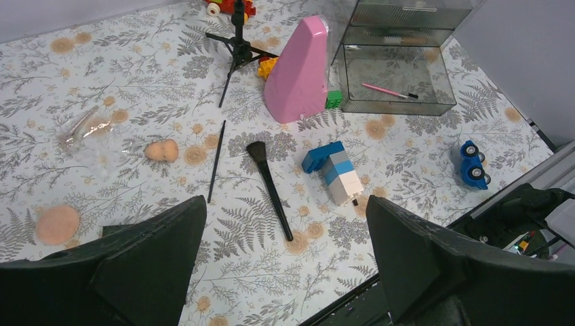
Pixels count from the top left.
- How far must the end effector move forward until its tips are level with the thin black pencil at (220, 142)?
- around 30.3cm
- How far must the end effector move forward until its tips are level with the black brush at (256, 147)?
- around 29.1cm
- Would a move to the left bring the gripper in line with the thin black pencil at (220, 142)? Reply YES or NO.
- YES
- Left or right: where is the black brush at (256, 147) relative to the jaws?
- left
